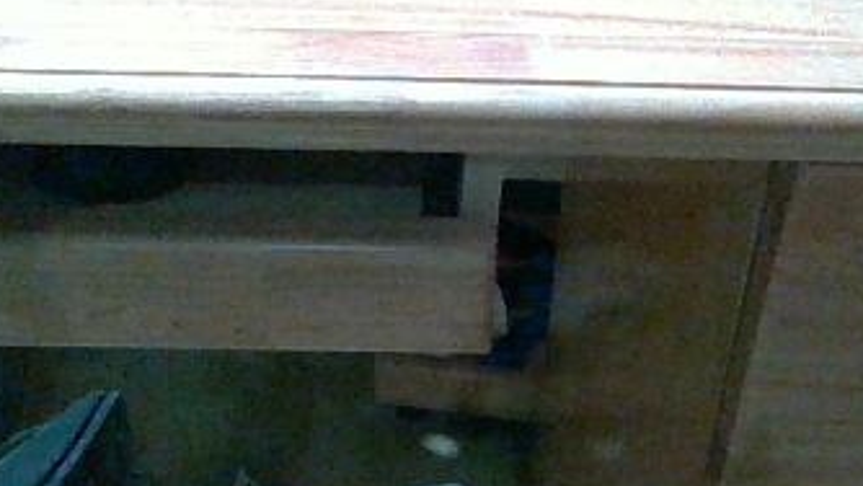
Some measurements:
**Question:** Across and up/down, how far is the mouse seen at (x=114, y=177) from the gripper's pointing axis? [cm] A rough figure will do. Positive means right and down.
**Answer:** (-11, 9)

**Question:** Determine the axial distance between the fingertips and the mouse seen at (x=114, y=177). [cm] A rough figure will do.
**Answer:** 22

